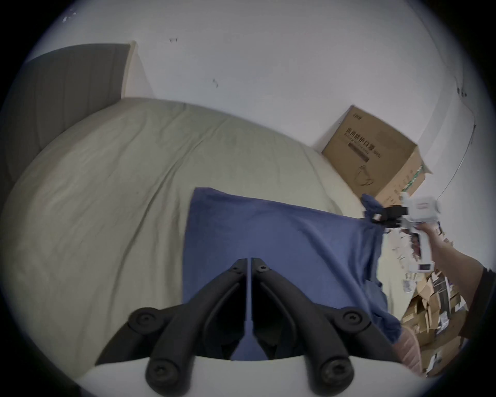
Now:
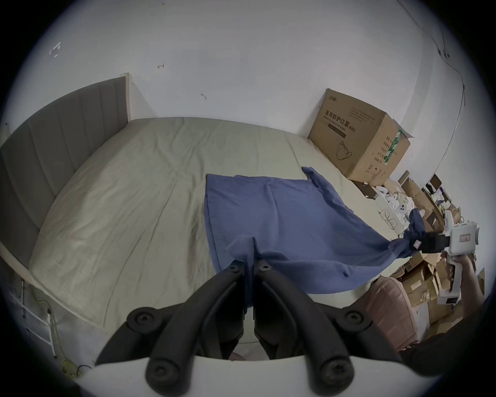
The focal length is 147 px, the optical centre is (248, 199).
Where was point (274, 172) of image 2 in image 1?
[300, 195]
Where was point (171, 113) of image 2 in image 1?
[172, 96]
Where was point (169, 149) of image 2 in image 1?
[157, 137]
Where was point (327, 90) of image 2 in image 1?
[351, 106]
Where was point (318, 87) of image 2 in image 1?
[342, 102]
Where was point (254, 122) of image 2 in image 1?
[267, 125]
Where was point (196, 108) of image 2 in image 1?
[203, 95]
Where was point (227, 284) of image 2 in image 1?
on the gripper
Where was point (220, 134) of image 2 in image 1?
[229, 131]
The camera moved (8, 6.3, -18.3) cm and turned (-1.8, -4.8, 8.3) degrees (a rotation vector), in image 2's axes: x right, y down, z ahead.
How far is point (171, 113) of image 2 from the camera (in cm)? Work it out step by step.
Same point in image 1: (172, 96)
Lens distortion: too large to triangulate
Depth ≈ 85.0 cm
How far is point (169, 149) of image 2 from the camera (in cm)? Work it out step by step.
Same point in image 1: (157, 137)
Lens distortion: too large to triangulate
Depth ≈ 54.9 cm
